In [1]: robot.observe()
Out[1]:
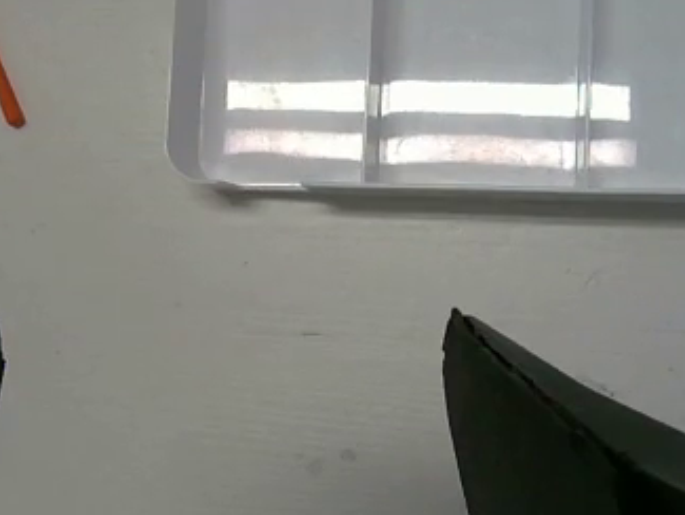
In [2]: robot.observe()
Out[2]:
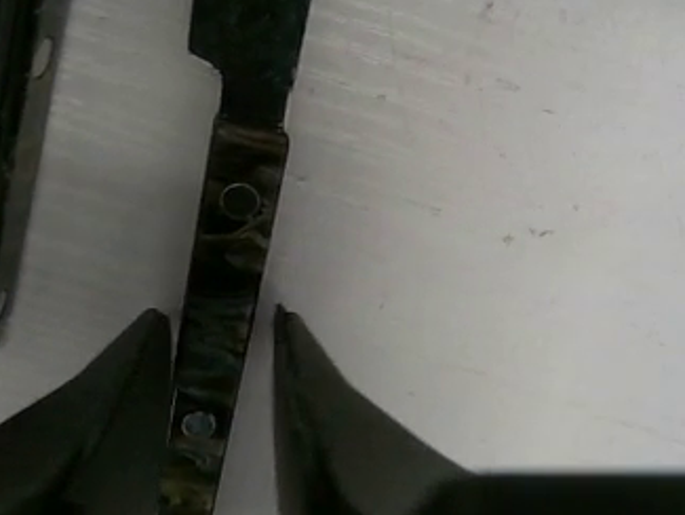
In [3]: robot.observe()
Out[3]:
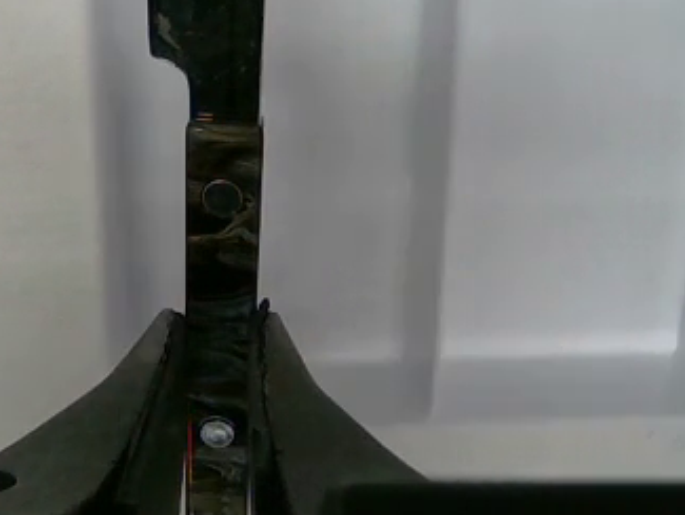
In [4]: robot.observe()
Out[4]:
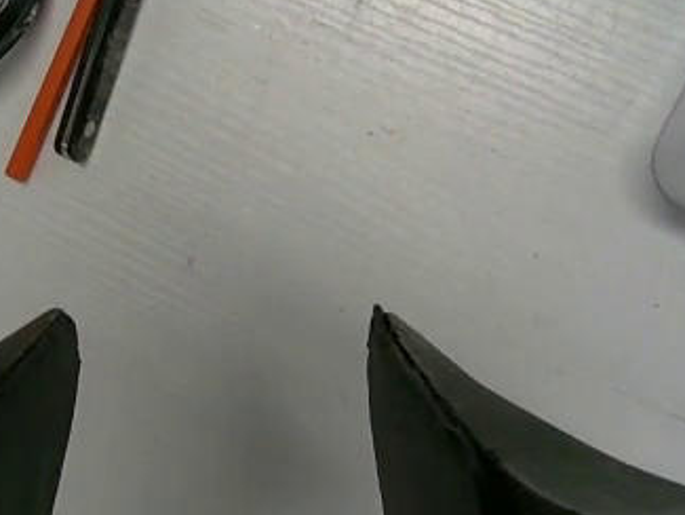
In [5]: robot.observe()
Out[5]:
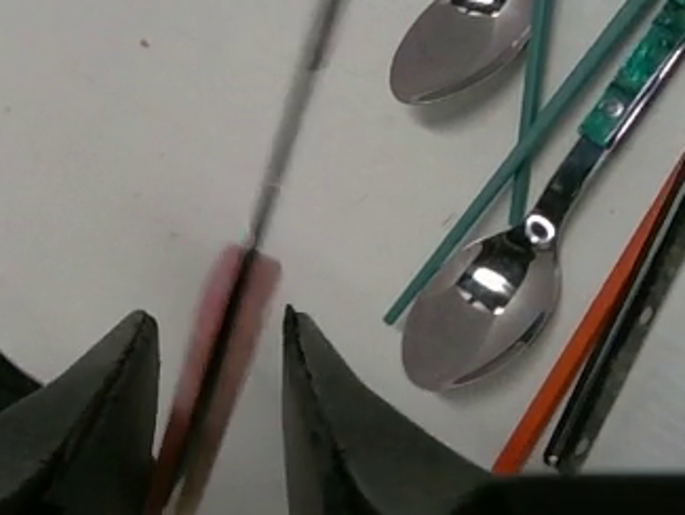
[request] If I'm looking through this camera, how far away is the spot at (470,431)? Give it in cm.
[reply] ~29.7 cm
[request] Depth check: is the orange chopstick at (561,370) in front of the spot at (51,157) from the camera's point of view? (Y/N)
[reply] Y
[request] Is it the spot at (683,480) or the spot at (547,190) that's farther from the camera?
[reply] The spot at (547,190)
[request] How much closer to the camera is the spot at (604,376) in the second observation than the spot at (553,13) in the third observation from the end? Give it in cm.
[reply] 4.9 cm
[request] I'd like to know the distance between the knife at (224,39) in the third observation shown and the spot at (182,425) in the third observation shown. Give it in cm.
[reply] ~5.7 cm
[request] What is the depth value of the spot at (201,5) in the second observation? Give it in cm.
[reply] ~12.0 cm
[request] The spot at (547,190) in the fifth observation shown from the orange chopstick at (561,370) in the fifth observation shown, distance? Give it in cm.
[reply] ~5.9 cm
